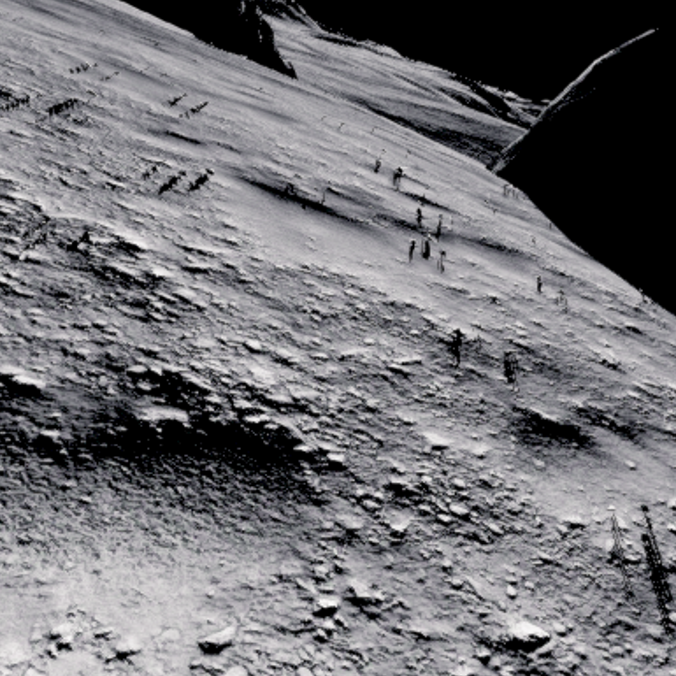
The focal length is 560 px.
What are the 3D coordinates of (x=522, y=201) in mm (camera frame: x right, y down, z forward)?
(3095, -2255, 9245)

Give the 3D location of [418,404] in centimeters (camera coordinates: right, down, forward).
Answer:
(30, 25, 202)

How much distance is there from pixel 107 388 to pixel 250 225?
6.24 ft

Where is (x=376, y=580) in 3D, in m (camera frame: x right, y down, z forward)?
(0.09, 0.56, 1.24)

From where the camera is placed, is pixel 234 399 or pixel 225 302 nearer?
pixel 234 399

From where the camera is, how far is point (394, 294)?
2989 millimetres

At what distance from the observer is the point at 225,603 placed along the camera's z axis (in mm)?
1094

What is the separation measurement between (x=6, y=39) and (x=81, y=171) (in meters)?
4.23

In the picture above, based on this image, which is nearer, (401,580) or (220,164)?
(401,580)

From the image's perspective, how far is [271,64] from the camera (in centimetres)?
5925

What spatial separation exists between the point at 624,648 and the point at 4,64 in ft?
20.5

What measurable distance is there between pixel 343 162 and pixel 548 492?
5.18 meters

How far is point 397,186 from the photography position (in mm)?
6044

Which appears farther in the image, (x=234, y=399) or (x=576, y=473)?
(x=576, y=473)

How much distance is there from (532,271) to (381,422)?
129 inches

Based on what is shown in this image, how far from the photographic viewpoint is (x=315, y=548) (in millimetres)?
1282

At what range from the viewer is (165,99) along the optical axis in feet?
20.8

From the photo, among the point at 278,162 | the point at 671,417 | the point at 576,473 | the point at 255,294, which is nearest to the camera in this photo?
the point at 576,473

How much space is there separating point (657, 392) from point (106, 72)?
631 centimetres

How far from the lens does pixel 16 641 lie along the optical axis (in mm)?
941

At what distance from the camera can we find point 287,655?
3.34 ft

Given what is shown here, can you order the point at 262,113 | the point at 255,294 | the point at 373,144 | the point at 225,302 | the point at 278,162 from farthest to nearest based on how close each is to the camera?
the point at 373,144, the point at 262,113, the point at 278,162, the point at 255,294, the point at 225,302

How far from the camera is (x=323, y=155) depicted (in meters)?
6.32
